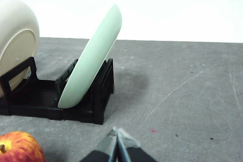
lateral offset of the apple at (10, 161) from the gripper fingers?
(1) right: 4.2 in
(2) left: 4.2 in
(2) left: 4.2 in
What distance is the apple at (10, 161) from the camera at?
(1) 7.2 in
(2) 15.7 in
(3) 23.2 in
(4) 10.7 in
(1) 7.2 in
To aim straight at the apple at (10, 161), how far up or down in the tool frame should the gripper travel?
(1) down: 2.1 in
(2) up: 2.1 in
(1) down: 2.1 in
